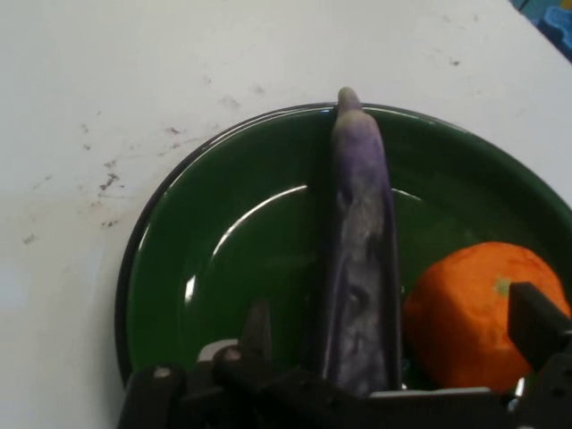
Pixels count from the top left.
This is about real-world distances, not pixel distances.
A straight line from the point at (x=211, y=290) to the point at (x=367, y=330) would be 80 mm long.
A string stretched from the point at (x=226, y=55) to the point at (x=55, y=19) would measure 113 mm.
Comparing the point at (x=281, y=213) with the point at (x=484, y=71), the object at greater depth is the point at (x=484, y=71).
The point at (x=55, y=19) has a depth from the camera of 355 mm.
